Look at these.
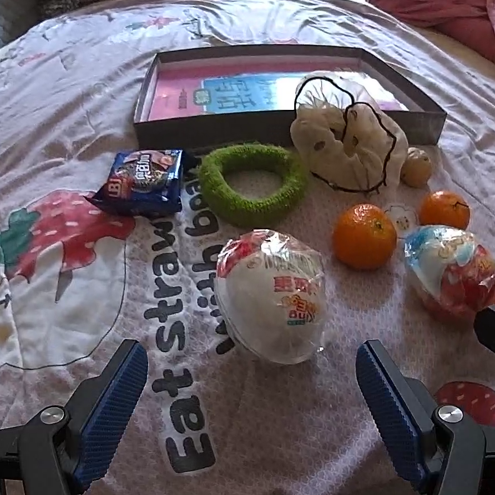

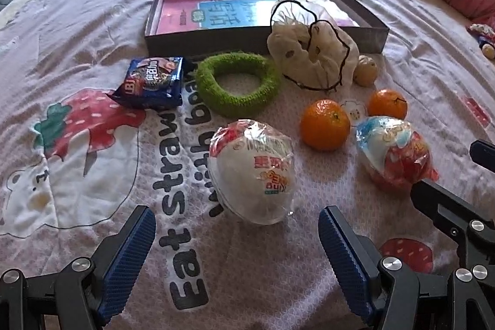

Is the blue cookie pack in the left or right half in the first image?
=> left
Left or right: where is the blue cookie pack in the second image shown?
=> left
